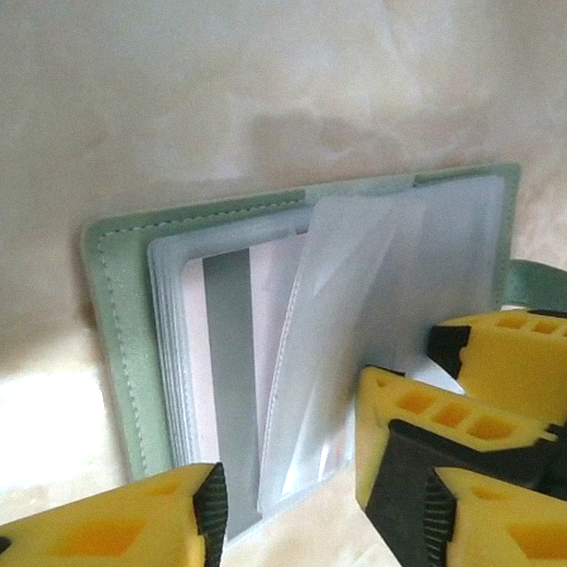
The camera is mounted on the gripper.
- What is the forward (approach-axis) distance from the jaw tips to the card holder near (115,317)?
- 30 millimetres.
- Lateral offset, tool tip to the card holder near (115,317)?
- Left: 48 millimetres.
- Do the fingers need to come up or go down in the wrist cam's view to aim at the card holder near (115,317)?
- Up.
